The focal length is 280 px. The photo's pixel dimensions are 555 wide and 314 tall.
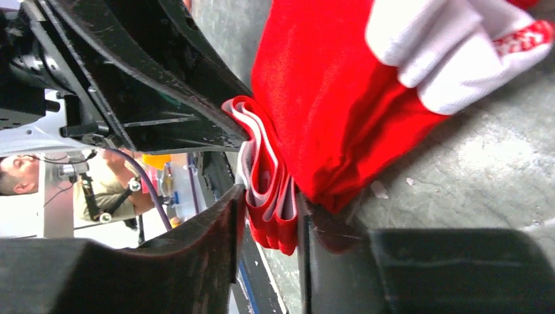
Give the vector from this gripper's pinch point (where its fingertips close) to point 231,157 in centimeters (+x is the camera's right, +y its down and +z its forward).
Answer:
(-4.7, -1.6, 14.1)

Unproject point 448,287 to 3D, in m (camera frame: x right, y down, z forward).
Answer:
(0.018, 0.014, 0.030)

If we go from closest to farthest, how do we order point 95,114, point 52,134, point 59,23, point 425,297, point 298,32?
point 425,297 → point 298,32 → point 59,23 → point 95,114 → point 52,134

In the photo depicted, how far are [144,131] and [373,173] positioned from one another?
0.15m

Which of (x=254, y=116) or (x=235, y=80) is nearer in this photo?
(x=254, y=116)

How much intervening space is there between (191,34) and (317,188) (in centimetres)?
13.4

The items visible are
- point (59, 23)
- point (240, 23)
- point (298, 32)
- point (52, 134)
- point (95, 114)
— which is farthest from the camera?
point (52, 134)

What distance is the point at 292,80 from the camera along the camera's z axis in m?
0.12

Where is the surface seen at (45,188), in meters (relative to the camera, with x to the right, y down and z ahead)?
(-0.730, 0.100, 0.863)

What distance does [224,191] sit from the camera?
1.048 ft

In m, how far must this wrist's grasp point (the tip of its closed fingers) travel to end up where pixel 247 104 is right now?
0.05

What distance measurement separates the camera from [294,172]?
4.74 inches

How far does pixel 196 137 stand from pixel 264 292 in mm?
145

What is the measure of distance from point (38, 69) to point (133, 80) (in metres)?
0.08

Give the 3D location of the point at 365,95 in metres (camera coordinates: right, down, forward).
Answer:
(0.024, -0.017, 0.081)

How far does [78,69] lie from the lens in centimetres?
15.8

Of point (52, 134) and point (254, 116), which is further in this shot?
point (52, 134)

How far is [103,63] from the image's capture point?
15.3 centimetres

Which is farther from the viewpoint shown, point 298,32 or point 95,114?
point 95,114

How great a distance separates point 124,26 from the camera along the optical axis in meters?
0.16

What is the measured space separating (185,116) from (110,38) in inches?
2.10

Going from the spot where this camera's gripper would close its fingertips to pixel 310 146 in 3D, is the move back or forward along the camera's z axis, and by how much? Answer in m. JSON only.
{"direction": "back", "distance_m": 0.044}

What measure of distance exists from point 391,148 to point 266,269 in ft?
0.58

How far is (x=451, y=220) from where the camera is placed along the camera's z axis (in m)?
0.09

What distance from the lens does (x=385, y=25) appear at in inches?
2.55

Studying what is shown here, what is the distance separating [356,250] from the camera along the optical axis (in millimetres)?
42

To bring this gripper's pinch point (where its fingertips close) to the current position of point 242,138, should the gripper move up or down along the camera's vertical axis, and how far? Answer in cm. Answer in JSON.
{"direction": "up", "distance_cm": 2.9}
